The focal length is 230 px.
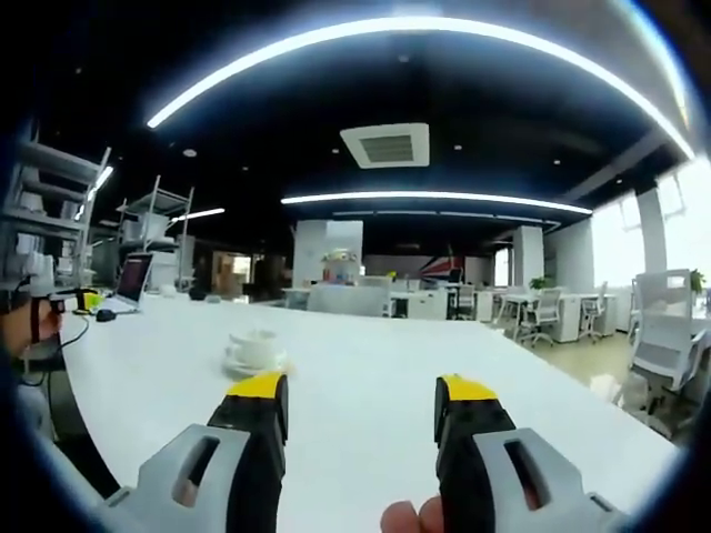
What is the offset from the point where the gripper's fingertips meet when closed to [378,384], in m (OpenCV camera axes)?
(0.020, 0.155, 0.257)

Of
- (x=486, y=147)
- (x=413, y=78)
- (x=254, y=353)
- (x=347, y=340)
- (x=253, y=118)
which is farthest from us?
(x=486, y=147)

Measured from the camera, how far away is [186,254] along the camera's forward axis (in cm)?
488.7

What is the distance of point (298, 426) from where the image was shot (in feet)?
0.780

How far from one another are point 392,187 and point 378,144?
60.05 inches

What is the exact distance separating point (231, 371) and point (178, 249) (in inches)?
115.94

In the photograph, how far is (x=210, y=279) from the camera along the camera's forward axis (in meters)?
4.986

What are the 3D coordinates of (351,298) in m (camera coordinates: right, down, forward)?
(-0.052, 0.172, 1.341)

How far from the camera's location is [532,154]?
2.257 m

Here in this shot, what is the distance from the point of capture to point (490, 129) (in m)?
2.032

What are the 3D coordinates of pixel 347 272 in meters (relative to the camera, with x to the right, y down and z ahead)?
(-0.249, 0.080, 4.349)

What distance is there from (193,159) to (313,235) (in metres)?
3.361

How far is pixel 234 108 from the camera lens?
1835 millimetres

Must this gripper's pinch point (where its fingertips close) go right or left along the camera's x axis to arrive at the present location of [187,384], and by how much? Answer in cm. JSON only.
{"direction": "left", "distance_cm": 29.6}

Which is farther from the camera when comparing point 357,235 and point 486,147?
point 357,235

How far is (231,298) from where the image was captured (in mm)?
5019

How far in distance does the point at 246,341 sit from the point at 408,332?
61.0cm

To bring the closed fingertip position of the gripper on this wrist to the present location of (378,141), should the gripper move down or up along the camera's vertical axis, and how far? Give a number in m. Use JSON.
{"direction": "up", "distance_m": 1.472}

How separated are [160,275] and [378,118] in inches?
120.49

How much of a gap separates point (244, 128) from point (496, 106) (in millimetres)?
2831

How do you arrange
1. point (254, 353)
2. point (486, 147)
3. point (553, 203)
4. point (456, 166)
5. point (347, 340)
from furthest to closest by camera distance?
point (553, 203)
point (456, 166)
point (486, 147)
point (347, 340)
point (254, 353)

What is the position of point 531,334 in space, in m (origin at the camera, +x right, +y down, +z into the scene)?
(2.848, 1.110, 3.036)

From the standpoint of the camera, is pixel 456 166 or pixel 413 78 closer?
pixel 413 78

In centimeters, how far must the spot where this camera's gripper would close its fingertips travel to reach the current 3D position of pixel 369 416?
20.9

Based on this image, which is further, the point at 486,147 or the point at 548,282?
the point at 548,282

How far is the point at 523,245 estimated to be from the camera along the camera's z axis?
15.999 feet

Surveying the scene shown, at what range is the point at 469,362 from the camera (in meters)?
0.481
